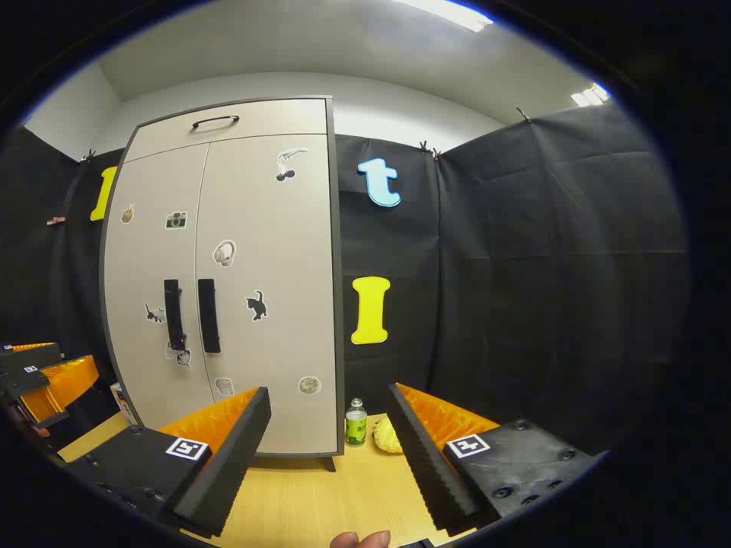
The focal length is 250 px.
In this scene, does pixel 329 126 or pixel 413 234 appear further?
pixel 413 234

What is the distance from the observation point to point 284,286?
430 mm

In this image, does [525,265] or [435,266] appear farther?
[435,266]

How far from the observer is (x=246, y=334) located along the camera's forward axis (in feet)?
1.346

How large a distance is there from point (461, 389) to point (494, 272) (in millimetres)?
602

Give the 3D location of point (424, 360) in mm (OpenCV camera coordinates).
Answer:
(321, 503, 1180)

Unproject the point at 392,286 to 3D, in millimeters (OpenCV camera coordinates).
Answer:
(138, 71, 1230)

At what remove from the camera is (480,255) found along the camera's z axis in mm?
974

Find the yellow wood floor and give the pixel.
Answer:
[311, 495]

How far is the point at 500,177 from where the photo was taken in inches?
33.77

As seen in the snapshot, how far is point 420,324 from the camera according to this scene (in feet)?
4.045

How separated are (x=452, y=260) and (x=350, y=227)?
51.5cm

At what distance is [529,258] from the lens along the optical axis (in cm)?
76.8

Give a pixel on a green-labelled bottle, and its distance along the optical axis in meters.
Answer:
[355,422], 0.651 meters

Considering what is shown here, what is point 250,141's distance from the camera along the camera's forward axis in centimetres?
41.3

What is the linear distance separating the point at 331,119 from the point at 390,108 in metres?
1.364

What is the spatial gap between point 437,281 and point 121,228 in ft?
4.104

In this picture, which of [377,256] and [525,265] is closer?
[525,265]

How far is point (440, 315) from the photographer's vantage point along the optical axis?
1.135 m
